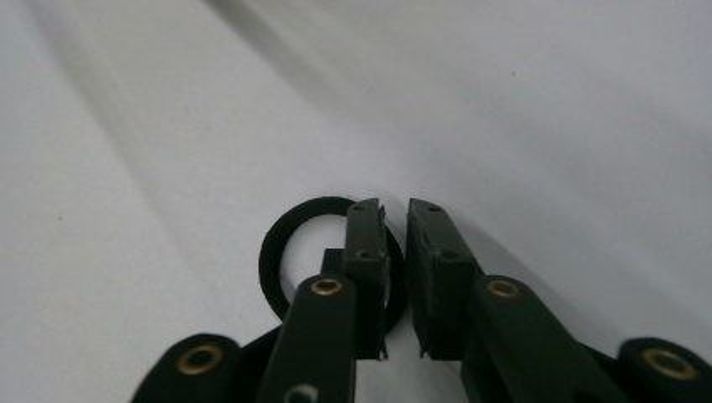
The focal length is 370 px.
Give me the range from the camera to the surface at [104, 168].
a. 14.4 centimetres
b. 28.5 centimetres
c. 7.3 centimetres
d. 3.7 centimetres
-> a
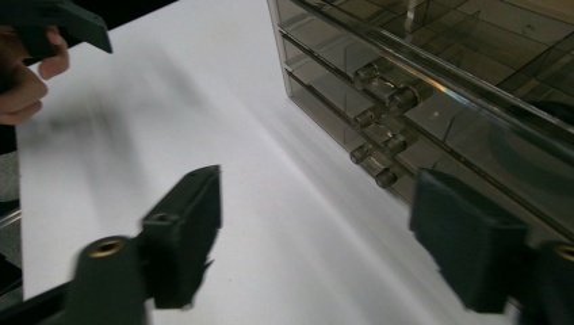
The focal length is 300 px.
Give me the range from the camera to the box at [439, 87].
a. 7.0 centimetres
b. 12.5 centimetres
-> b
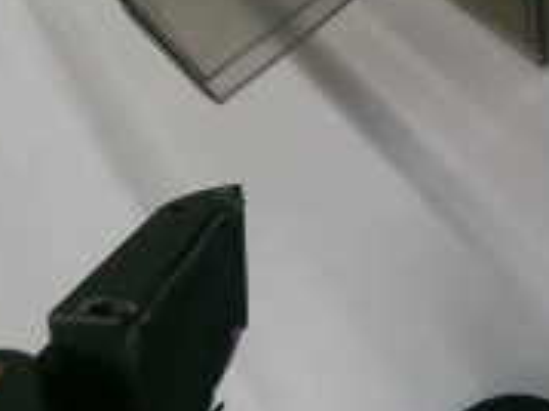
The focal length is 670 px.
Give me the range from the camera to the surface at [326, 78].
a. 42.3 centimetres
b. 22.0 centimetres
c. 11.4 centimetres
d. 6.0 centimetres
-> b
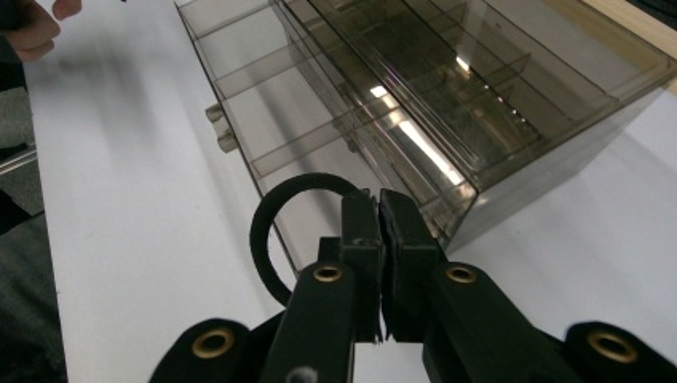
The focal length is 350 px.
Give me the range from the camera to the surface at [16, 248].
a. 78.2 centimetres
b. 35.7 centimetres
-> b
